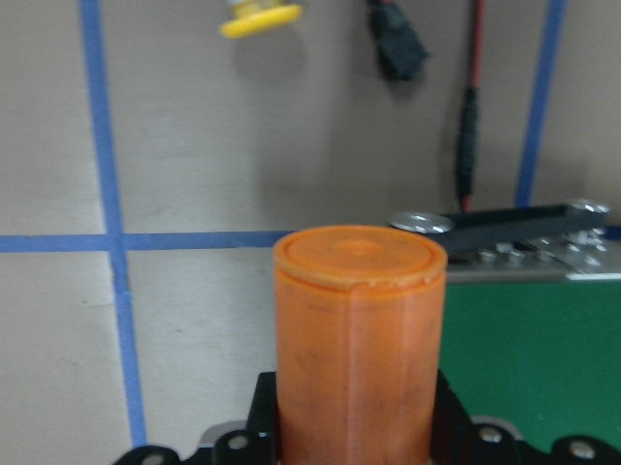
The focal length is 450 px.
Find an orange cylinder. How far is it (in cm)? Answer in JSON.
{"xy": [361, 288], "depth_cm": 10.8}
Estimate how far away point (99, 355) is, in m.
0.280
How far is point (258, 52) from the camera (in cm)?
23.7
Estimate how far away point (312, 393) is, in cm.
11.6
